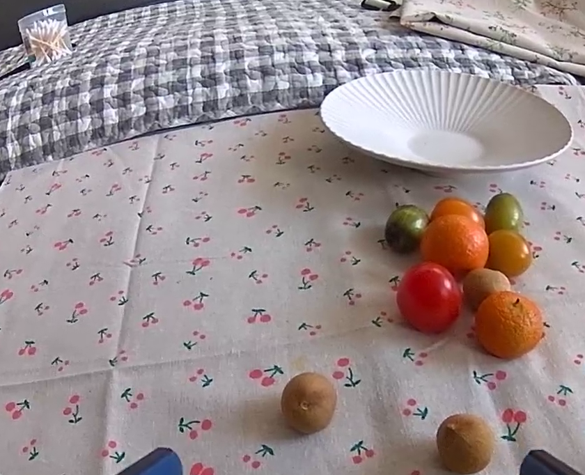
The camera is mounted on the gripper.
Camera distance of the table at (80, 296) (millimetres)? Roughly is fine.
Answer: 337 millimeters
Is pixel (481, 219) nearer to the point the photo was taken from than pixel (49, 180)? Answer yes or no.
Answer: Yes
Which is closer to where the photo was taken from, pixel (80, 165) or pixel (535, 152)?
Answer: Pixel (535, 152)
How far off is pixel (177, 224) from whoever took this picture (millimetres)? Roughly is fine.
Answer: 393 millimeters
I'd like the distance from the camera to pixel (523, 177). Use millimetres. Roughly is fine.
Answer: 403 millimeters
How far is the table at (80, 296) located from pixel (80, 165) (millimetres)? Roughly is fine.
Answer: 216 millimeters
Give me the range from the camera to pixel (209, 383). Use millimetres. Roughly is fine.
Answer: 266 millimeters
